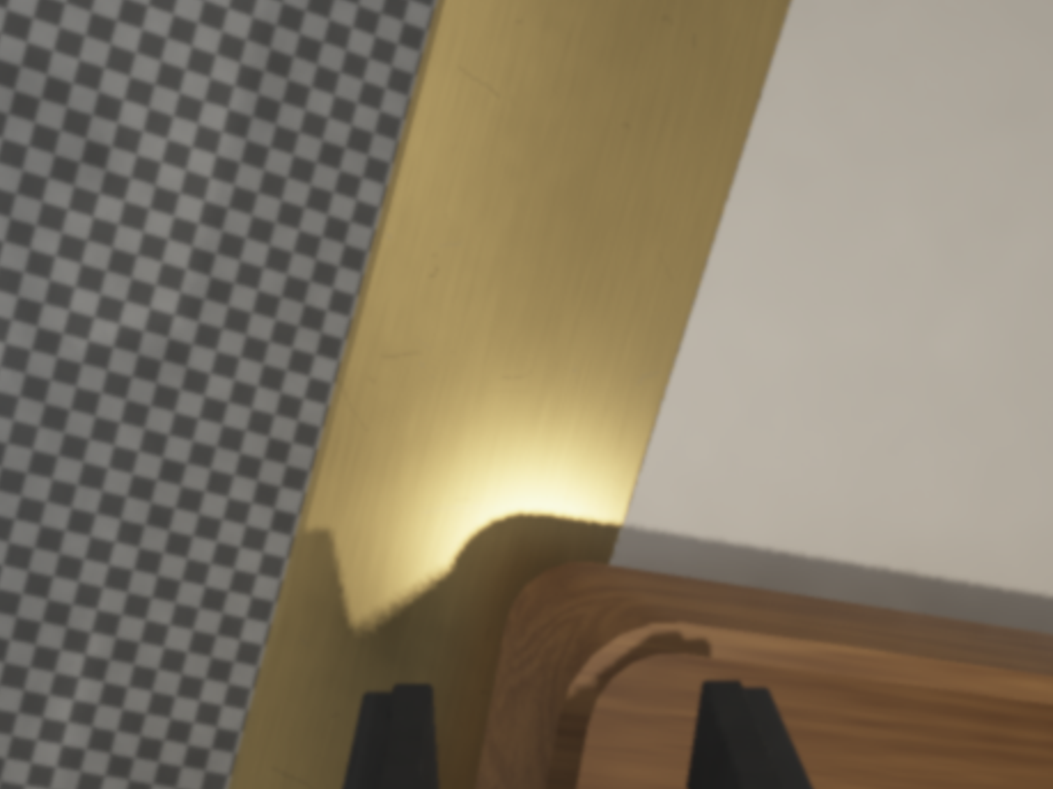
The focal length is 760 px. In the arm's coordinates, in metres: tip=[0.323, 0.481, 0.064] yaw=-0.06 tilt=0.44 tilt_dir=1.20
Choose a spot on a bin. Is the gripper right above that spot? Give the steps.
Bin: at (898, 780)
Going straight down, the gripper lands at: (501, 625)
Offset right in the image ≈ 0.108 m
Offset up in the image ≈ -0.047 m
Image right, in the arm's axes = (cos(yaw), sin(yaw)) = (cos(-0.06), sin(-0.06)) = (0.998, -0.060)
Image up, in the arm's axes = (-sin(yaw), cos(yaw)) = (0.060, 0.998)
Move = offset right × image right + offset up × image up = 0.108 × (0.998, -0.060) + (-0.047) × (0.060, 0.998) = (0.105, -0.053) m
Target = tip + move = (0.323, 0.481) + (0.105, -0.053) = (0.428, 0.428) m
Distance to move = √(0.105² + (-0.053)²) = 0.118 m
Lined up (within 0.02 m)? 0.118 ≥ 0.02, so no
